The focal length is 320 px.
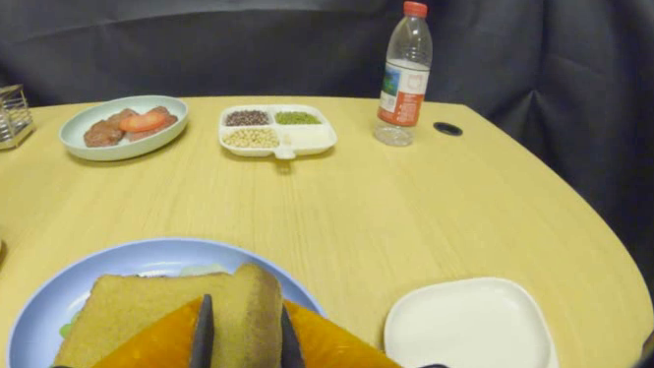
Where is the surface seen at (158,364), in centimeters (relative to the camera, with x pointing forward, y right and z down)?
(7.4, -4.8, 6.8)

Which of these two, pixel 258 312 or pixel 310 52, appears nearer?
pixel 258 312

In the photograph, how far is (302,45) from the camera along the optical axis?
661 mm

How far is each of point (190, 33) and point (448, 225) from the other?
2.144 ft

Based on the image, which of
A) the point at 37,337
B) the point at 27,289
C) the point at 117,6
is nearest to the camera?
the point at 37,337

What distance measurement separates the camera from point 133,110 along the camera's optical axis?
1.445ft

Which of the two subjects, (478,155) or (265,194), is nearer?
(265,194)

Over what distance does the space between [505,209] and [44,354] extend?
0.481 meters

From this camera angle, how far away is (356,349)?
9.8 centimetres

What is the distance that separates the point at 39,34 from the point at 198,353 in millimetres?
856

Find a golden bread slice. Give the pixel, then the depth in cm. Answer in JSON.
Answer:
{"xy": [136, 314], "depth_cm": 11.7}

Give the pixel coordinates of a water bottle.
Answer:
(404, 73)

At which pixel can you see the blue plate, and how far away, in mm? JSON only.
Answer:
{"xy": [40, 319], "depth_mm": 124}

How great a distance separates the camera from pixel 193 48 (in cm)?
59.7

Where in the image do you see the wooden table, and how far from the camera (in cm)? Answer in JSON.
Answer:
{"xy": [363, 212], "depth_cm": 32.6}

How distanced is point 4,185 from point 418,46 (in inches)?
23.92

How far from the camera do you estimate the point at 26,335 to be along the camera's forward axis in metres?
0.106

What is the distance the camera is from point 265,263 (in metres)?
0.205

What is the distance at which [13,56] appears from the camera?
1.383 feet

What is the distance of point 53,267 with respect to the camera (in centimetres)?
18.1

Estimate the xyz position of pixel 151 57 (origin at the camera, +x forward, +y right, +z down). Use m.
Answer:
(0.577, -0.379, -0.329)

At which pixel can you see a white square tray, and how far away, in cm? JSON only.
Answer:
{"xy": [470, 334], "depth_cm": 19.0}
